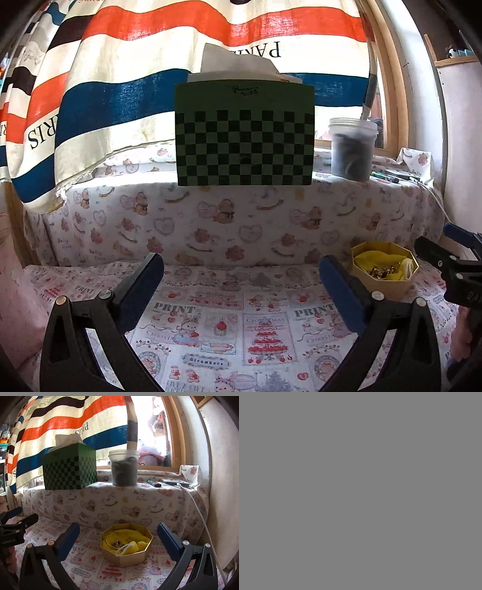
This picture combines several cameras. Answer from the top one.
The distance from the camera to the white cartoon-patterned tablecloth @ <229, 320> is 18.3 cm.
In this image, the depth of the green checkered tissue box @ <245, 135> is roughly 20.8 cm.
Of point <230, 64> and point <290, 89>, the camera is closer to point <290, 89>.
Looking through the camera, point <249, 80> is about 18.4 cm away.
From the viewpoint of this photo, point <156, 62> is 18.8 cm away.
